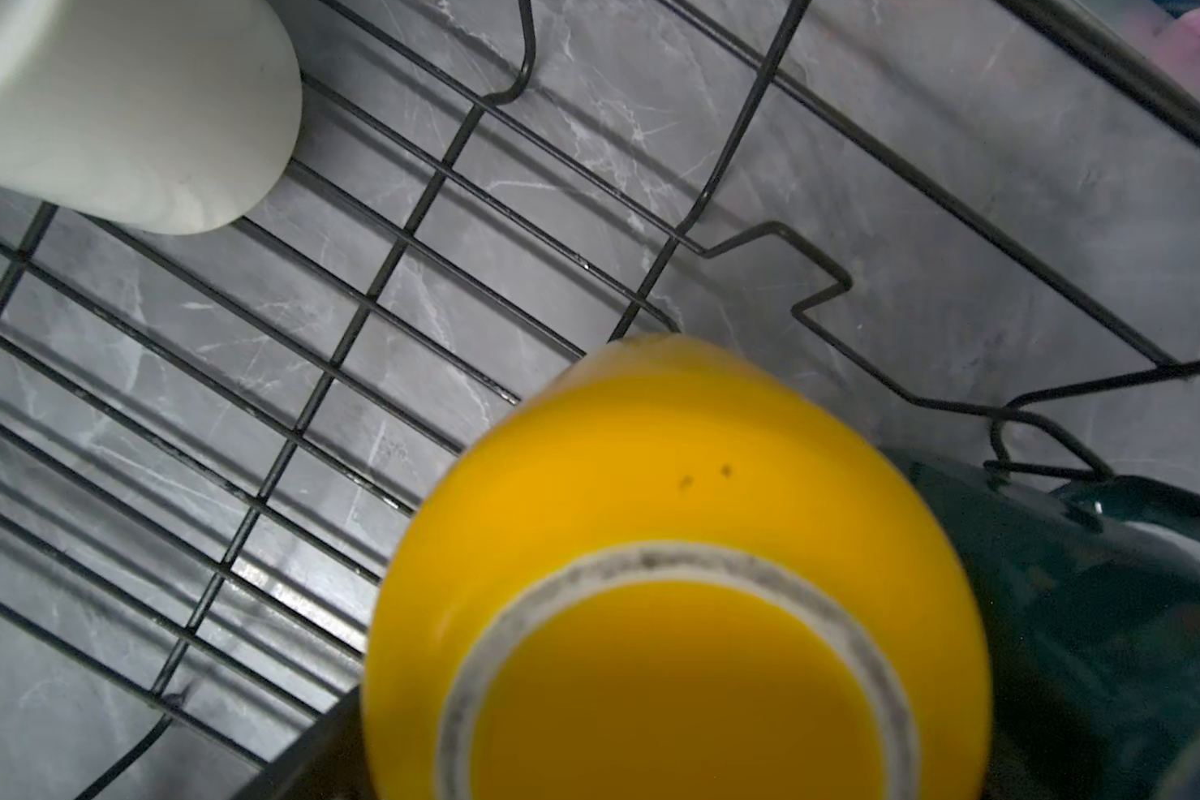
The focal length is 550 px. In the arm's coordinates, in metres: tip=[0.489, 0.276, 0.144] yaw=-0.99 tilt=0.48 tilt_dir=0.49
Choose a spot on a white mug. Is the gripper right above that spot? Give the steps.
White mug: pixel (80, 66)
Going straight down, the gripper lands at: (610, 543)
Offset right in the picture ≈ -0.117 m
Offset up in the picture ≈ 0.116 m
Picture right, in the arm's axes = (cos(yaw), sin(yaw)) = (cos(-0.99), sin(-0.99)) = (0.549, -0.836)
Picture up, in the arm's axes = (-sin(yaw), cos(yaw)) = (0.836, 0.549)
Move = offset right × picture right + offset up × picture up = -0.117 × (0.549, -0.836) + 0.116 × (0.836, 0.549) = (0.033, 0.161) m
Goal = tip + move = (0.489, 0.276) + (0.033, 0.161) = (0.522, 0.437) m
Length of the move = √(0.033² + 0.161²) = 0.164 m
Lined up (within 0.02 m)? 0.164 ≥ 0.02, so no
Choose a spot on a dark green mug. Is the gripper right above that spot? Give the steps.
Dark green mug: pixel (1189, 729)
Going straight down, the gripper lands at: (610, 543)
Offset right in the picture ≈ 0.082 m
Offset up in the picture ≈ 0.007 m, after correcting for the viewing angle (in raw pixels, the point is below the landing spot)
Picture right, in the arm's axes = (cos(yaw), sin(yaw)) = (cos(-0.99), sin(-0.99)) = (0.549, -0.836)
Picture up, in the arm's axes = (-sin(yaw), cos(yaw)) = (0.836, 0.549)
Move = offset right × picture right + offset up × picture up = 0.082 × (0.549, -0.836) + 0.007 × (0.836, 0.549) = (0.051, -0.065) m
Goal = tip + move = (0.489, 0.276) + (0.051, -0.065) = (0.540, 0.211) m
Length of the move = √(0.051² + (-0.065)²) = 0.083 m
Lined up (within 0.02 m)? 0.083 ≥ 0.02, so no
